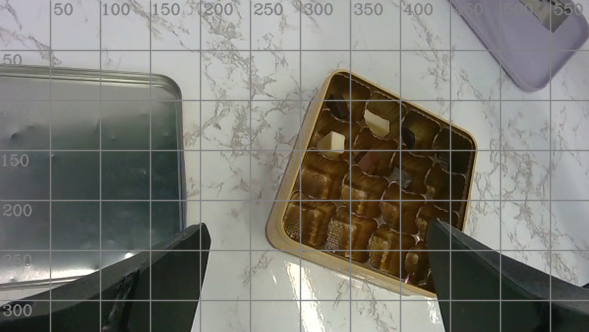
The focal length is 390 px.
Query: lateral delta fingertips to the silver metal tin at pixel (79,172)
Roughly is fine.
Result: Close to 20 centimeters to the left.
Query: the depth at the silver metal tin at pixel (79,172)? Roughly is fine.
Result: 33 centimeters.
